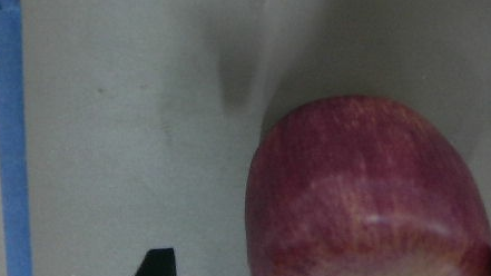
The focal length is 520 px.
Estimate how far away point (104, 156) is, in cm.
19.3
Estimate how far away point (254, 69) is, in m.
0.183
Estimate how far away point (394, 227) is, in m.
0.130
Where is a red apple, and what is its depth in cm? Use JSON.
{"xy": [370, 236], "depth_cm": 13.0}
